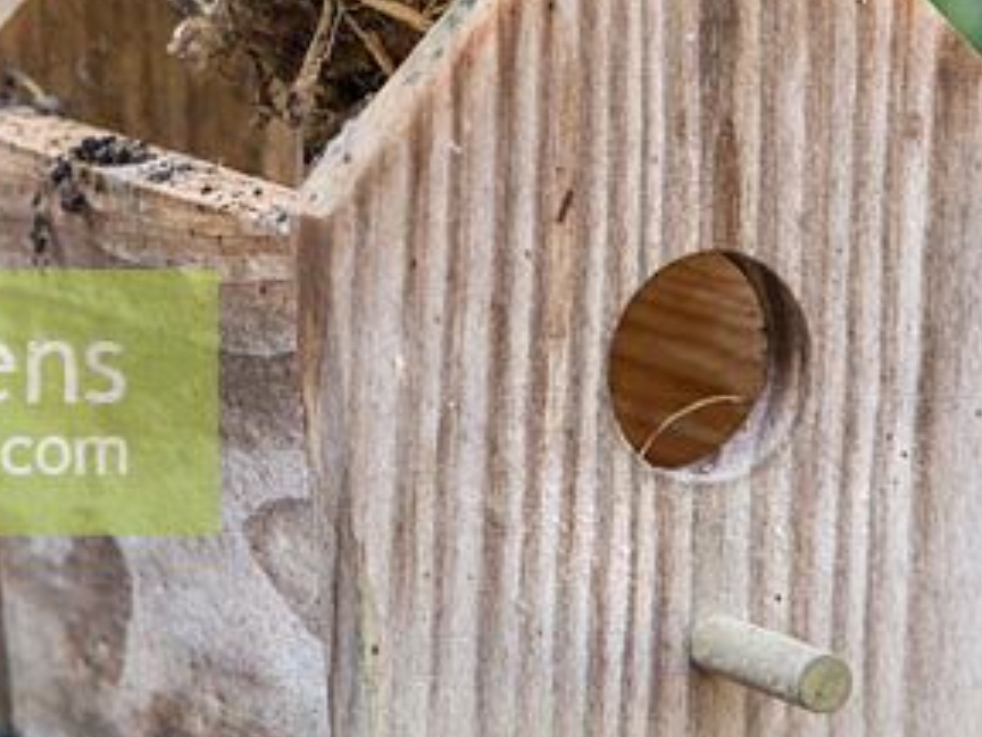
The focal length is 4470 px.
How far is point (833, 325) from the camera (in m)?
0.666
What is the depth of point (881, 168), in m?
0.667
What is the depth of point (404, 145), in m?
0.622
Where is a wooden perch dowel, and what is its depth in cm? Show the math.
Position in the image: (772, 663)
Opposite edges: (693, 632), (850, 690)
Span in the image = √((850 - 693)² + (690 - 632)²) = 167 px
True span ≈ 2.4 cm
Distance = focal length · true span / span in the image = 4470 · 2.4 / 167 = 64.2 cm
